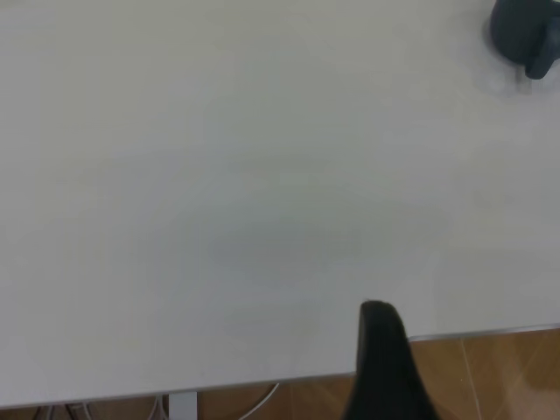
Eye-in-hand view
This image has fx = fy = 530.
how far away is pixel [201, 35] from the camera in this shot about 61.0 cm
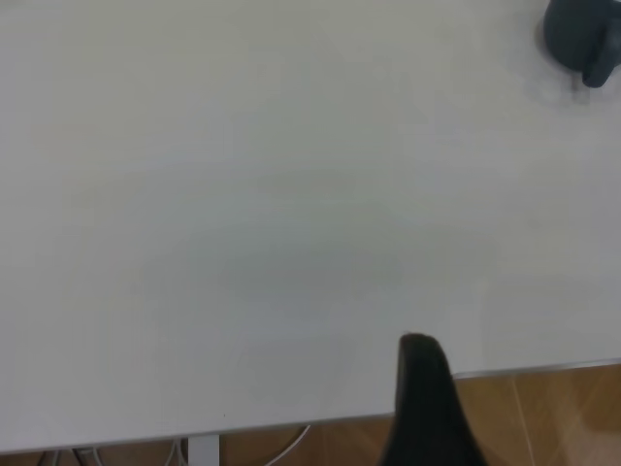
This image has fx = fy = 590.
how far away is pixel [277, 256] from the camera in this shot about 50.8 cm
